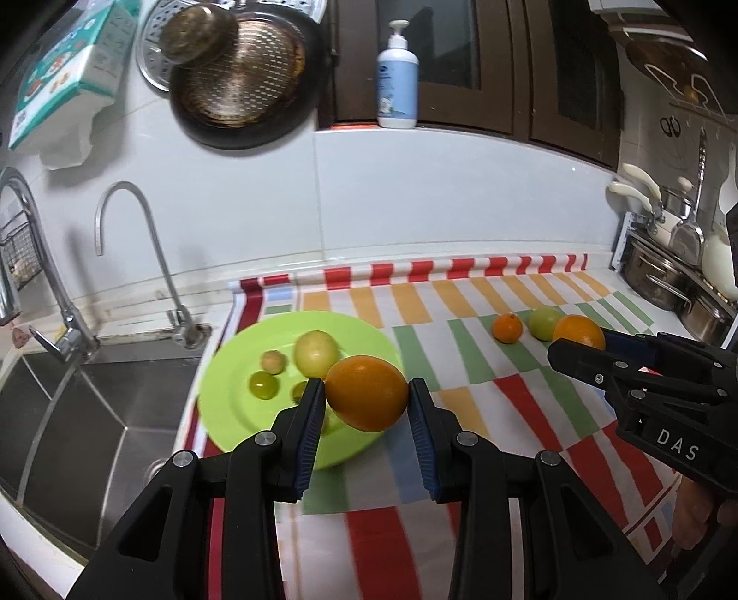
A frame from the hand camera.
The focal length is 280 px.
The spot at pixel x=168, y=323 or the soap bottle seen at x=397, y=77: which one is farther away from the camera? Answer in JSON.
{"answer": "spot at pixel x=168, y=323"}
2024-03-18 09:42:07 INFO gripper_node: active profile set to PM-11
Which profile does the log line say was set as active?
The log line says the active profile was set to PM-11.
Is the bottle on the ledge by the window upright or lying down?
Upright
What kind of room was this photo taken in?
It was taken in a kitchen.
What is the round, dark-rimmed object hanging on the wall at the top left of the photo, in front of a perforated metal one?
It is a frying pan.
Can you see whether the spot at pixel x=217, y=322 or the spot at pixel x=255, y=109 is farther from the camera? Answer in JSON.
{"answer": "spot at pixel x=217, y=322"}
